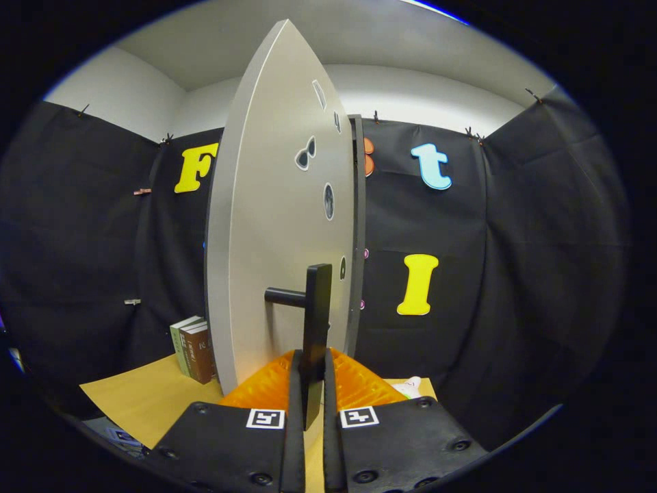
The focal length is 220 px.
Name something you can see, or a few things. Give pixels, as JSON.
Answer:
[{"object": "cabinet door", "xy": [272, 225]}, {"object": "tan bench", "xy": [142, 396]}]

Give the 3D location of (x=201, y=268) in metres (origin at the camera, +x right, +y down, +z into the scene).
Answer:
(-0.577, 0.113, 0.903)

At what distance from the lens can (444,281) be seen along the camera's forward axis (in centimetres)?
95.1

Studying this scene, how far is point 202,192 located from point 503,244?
145.0 centimetres

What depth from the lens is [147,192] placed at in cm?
87.3

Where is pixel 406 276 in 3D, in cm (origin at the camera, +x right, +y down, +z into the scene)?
(35.4, 15.3, 95.9)

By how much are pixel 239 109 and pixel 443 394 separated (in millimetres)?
1540

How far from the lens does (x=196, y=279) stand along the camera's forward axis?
902 millimetres

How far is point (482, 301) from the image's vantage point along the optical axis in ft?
2.928

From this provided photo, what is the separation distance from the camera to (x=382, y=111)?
984 mm

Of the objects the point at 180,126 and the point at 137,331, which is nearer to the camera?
the point at 137,331

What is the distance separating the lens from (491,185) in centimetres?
89.0

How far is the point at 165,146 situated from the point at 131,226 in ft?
1.875

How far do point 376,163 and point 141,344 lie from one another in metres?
1.633

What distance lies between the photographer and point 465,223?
3.091 ft

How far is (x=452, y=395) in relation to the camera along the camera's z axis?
2.781ft
